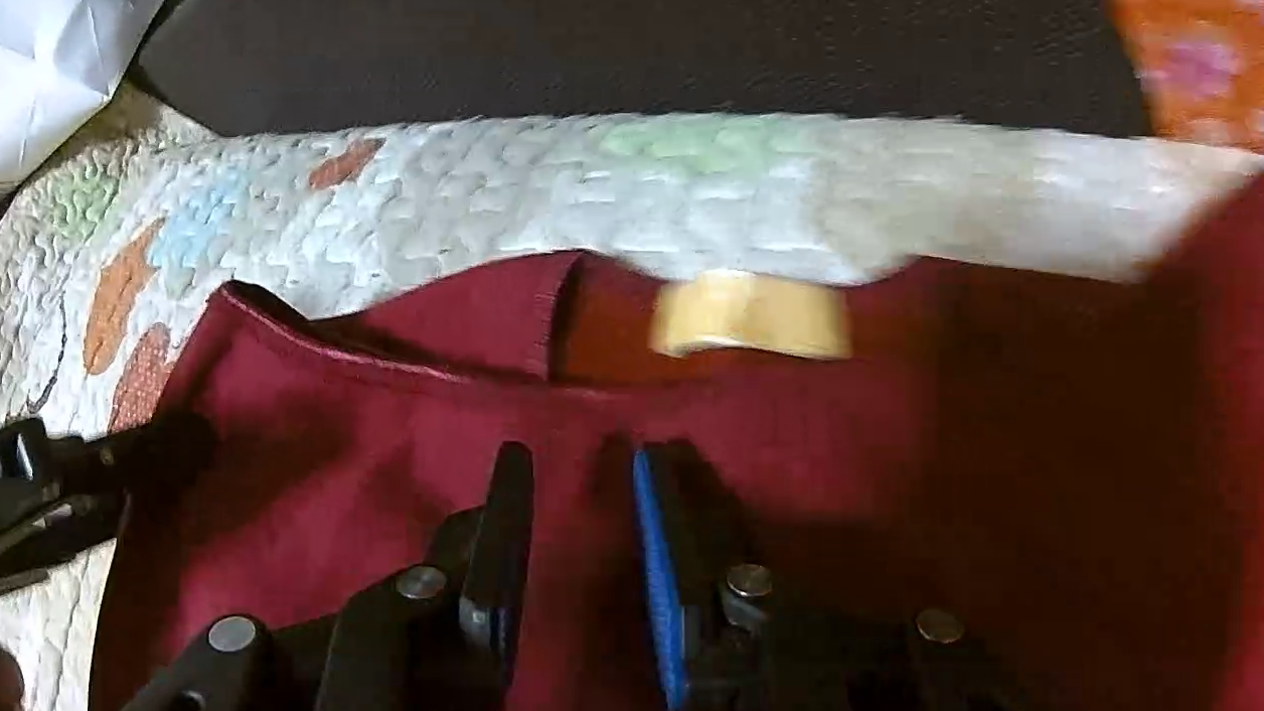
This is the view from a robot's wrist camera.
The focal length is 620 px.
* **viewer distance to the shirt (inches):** 3.7
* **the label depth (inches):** 5.5
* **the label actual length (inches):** 1.9
